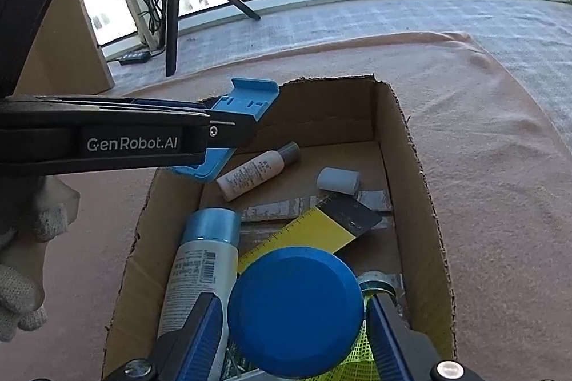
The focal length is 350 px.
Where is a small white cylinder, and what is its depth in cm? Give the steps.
Position in the image: (338, 181)
Endpoints: (317, 177), (360, 184)
Size in pixels = √((360 - 317)² + (184 - 177)²) = 44 px
Physical size ≈ 3.3 cm
Depth = focal length · physical size / size in pixels = 350 · 3.3 / 44 = 26.2 cm
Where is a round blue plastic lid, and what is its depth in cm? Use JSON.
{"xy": [295, 311], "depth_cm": 10.7}
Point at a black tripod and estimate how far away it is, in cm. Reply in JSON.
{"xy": [171, 3], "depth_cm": 42.2}
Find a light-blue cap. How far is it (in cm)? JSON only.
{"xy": [213, 226], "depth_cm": 23.7}
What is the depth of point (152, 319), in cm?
20.0
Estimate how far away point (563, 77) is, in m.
0.34
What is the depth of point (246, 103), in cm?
20.4
